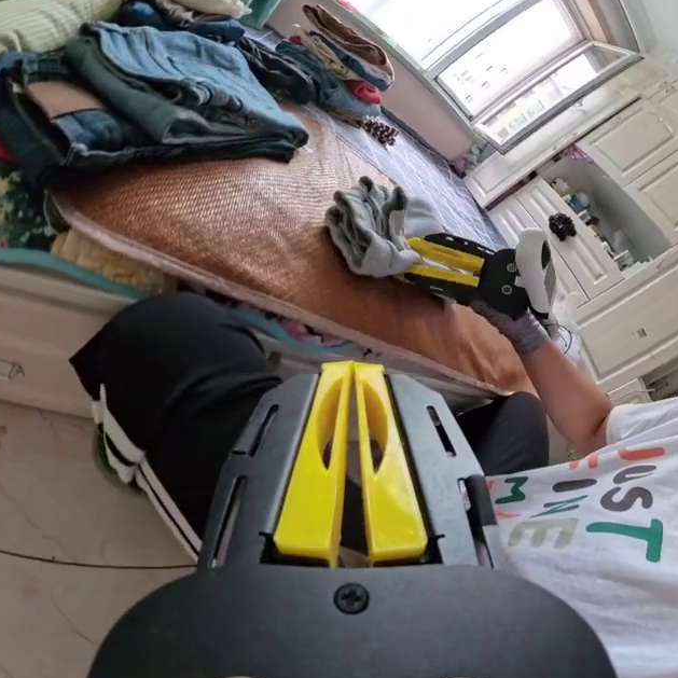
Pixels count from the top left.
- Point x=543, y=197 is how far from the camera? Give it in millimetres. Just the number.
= 2307
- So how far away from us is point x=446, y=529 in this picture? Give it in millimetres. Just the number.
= 59
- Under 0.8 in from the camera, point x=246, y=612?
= No
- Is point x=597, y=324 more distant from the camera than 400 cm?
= No
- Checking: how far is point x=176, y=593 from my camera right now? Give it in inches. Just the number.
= 1.6
